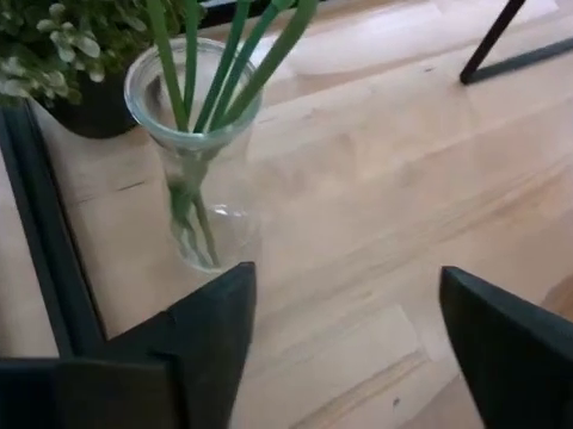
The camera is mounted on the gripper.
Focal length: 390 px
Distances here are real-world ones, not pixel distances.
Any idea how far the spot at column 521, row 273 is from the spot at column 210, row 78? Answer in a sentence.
Taking depth into account, the spot at column 521, row 273 and the spot at column 210, row 78 are 26 centimetres apart.
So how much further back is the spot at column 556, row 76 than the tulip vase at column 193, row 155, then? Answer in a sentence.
The depth offset of the spot at column 556, row 76 relative to the tulip vase at column 193, row 155 is 21 centimetres.
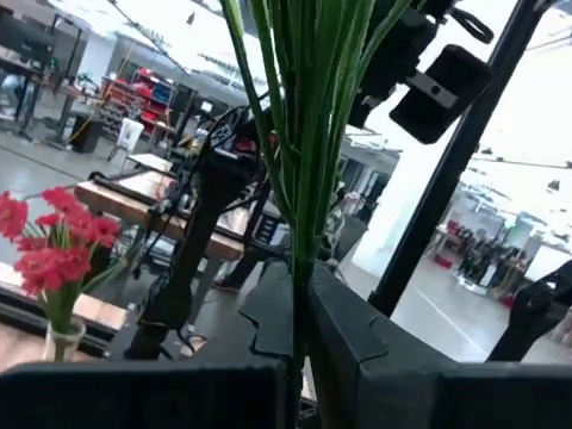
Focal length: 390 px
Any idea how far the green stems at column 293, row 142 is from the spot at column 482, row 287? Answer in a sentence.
Taking depth into account, the green stems at column 293, row 142 and the spot at column 482, row 287 are 561 centimetres apart.
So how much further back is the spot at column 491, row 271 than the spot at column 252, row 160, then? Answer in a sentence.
The depth offset of the spot at column 491, row 271 relative to the spot at column 252, row 160 is 439 centimetres.
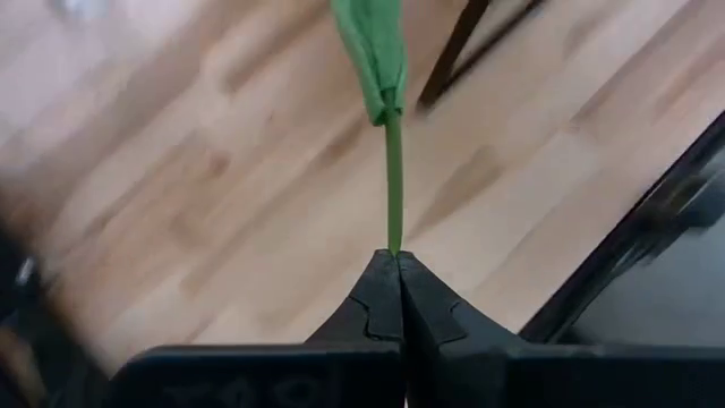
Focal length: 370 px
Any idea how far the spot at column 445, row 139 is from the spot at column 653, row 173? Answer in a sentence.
Taking depth into account, the spot at column 445, row 139 and the spot at column 653, row 173 are 20 centimetres apart.
